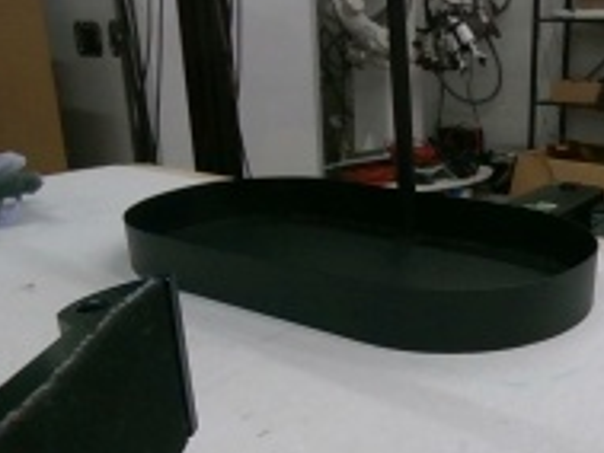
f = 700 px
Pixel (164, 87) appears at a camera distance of 1.82 meters.
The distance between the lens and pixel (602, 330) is 0.30 meters.
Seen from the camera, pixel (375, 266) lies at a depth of 0.41 meters.
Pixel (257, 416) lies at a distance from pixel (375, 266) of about 0.17 meters.
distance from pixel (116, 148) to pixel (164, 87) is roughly 0.73 meters
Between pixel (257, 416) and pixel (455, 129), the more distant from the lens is pixel (455, 129).
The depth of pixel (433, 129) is 3.57 meters.
